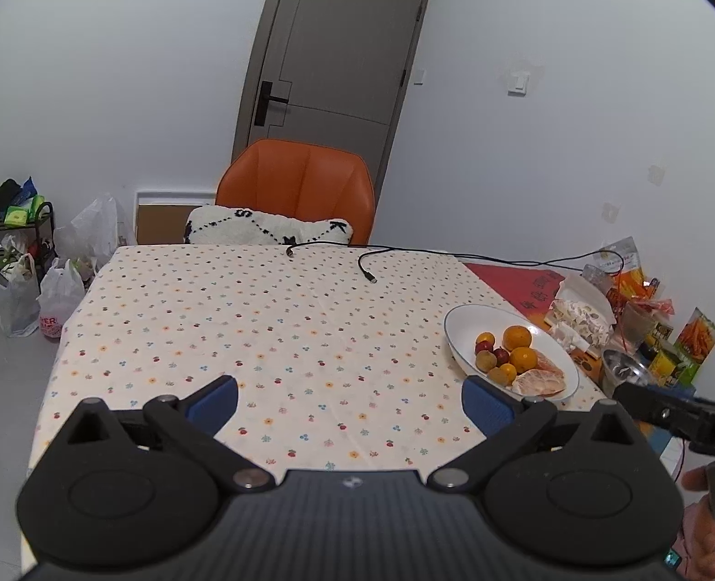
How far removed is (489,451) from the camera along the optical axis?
0.068m

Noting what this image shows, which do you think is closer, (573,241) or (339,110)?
(573,241)

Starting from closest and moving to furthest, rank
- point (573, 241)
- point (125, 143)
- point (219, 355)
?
point (219, 355)
point (573, 241)
point (125, 143)

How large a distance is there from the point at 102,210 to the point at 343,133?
129.9cm

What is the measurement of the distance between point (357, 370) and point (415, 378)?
0.222 feet

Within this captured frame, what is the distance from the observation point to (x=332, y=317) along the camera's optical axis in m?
0.450

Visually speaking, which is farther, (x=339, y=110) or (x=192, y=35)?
(x=339, y=110)

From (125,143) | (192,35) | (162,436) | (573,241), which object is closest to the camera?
(162,436)

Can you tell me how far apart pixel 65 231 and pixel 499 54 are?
2.072m

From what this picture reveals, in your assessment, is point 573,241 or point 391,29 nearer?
point 573,241

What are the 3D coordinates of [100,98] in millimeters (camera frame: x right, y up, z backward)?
(-1225, 936, -1085)

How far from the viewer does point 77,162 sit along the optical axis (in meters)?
1.177

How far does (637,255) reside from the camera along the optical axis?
69.0 cm

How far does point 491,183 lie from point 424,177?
1.472 ft

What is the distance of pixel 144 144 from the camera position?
4.341ft

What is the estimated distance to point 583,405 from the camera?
1.265 feet

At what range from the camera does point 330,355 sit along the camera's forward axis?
14.98 inches

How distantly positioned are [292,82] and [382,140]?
2.042 feet

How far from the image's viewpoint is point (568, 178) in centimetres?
93.4

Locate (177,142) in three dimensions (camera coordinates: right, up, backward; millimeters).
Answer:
(-885, 736, -1400)

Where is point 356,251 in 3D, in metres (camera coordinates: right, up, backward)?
(-0.002, 0.078, -0.679)

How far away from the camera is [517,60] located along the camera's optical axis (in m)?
1.025

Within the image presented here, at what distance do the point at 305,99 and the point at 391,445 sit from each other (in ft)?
5.634
